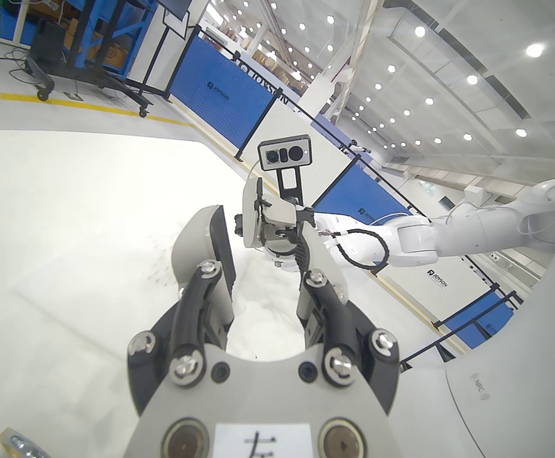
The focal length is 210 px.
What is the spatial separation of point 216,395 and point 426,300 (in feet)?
14.950

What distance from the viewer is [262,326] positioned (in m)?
0.331

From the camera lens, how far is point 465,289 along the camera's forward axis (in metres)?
3.195

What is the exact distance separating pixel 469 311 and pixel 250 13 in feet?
29.364

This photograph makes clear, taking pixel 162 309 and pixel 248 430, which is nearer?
pixel 248 430

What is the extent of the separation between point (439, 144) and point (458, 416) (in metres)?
8.100

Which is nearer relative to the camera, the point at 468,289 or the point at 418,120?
the point at 468,289

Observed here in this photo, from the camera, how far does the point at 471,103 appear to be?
396.2 cm

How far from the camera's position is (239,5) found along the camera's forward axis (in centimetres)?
559.0

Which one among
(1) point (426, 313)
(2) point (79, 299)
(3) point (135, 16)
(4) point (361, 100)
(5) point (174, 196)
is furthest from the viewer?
(4) point (361, 100)

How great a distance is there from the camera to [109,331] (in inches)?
7.64

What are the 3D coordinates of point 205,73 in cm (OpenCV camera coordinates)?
(-89.2, -218.5, 279.8)

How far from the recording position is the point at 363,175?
9.587 ft

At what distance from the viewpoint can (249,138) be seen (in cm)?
303.6

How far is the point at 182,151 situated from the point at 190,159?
0.121 feet

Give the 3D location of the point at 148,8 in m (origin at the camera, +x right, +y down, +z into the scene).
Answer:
(-1.323, -2.422, 2.032)

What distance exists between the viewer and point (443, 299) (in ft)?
11.055

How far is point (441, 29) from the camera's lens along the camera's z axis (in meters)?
3.154

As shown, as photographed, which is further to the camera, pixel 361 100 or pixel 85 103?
pixel 361 100

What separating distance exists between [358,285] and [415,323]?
53.48 inches

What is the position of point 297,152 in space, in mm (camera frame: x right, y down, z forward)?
(34, -96, 256)

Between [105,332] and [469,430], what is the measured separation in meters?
0.457

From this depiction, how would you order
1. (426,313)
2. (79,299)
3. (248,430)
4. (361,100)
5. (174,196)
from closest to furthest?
(248,430), (79,299), (174,196), (426,313), (361,100)
